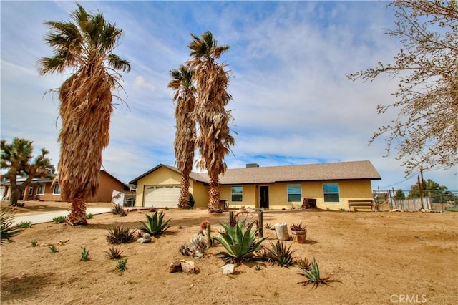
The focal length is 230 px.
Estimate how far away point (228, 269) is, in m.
5.555
